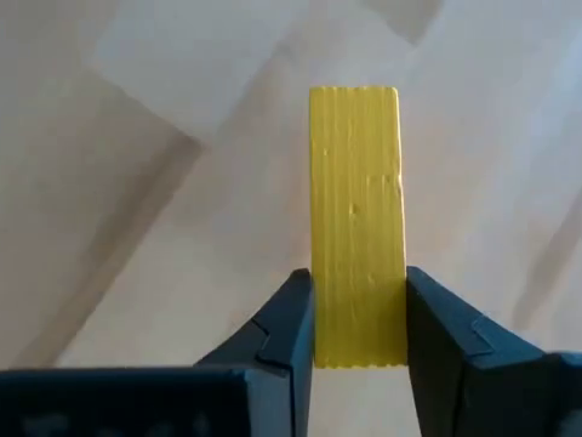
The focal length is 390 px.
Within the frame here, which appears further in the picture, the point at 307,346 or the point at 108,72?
the point at 108,72

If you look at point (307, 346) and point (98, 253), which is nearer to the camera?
point (307, 346)

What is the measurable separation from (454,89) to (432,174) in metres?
0.029

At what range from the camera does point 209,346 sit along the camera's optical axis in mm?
117

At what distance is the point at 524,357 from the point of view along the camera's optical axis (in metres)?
0.058

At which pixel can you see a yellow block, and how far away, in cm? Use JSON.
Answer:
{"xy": [354, 225], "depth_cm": 9.1}

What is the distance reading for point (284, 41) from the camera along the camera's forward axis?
11.9 cm

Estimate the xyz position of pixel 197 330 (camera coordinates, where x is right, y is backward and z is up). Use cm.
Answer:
(-2.7, -11.7, -3.3)

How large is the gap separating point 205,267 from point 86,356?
40mm

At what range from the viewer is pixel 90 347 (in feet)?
0.371

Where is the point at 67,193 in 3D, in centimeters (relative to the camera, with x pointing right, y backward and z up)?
(-6.2, -11.3, 0.7)

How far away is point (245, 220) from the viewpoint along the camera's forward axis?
4.67 inches

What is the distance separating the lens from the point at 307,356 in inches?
3.25

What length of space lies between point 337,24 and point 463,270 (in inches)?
3.47

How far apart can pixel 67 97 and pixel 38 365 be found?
0.243 feet

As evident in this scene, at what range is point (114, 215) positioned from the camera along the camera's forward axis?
114 millimetres

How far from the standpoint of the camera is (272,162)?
0.391ft
